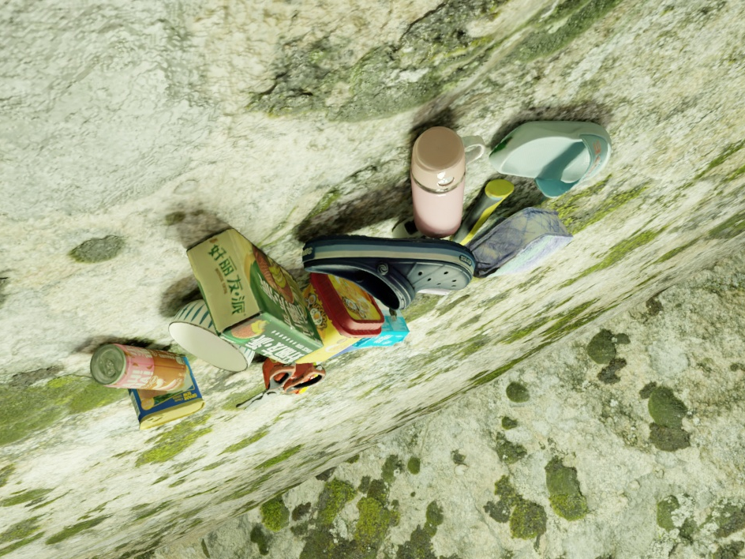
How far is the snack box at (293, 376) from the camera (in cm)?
132.7
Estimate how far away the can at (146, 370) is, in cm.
101.2
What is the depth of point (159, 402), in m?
1.08
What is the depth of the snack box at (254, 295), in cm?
91.0
